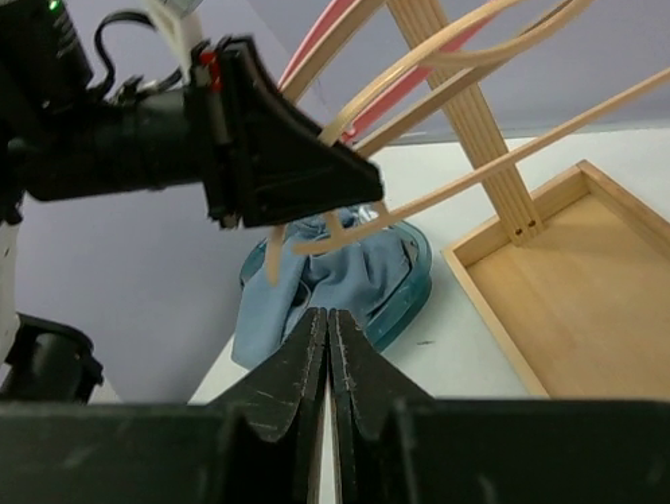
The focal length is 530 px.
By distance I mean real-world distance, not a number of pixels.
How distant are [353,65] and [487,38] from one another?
298 mm

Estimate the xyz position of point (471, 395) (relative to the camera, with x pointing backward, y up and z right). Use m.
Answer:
(-0.656, -0.176, 0.168)

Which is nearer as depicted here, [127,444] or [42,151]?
[127,444]

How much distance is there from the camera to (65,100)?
0.268m

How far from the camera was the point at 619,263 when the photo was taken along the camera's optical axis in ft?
2.144

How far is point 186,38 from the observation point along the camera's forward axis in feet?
0.829

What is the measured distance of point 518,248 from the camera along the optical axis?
75.4 centimetres

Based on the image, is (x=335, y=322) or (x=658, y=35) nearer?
(x=335, y=322)

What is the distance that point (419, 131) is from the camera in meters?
1.092

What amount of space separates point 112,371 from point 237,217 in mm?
715

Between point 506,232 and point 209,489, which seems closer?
point 209,489

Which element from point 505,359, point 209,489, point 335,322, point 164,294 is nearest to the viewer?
point 209,489

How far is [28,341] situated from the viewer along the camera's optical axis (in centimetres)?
48.5

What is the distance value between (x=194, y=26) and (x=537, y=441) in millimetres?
266

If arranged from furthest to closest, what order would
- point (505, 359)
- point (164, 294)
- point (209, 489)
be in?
1. point (164, 294)
2. point (505, 359)
3. point (209, 489)

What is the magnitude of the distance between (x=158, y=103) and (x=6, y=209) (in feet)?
0.397

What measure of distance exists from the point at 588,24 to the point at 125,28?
0.713 meters

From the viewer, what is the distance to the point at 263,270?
863 mm

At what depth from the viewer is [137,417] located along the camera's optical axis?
0.108 ft

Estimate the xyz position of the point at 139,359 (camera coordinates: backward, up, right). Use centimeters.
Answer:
(-93.3, -18.9, -34.6)

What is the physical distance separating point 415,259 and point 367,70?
460mm

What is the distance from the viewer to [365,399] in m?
0.081

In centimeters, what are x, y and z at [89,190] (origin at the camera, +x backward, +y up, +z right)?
(-29.4, 3.4, -13.8)
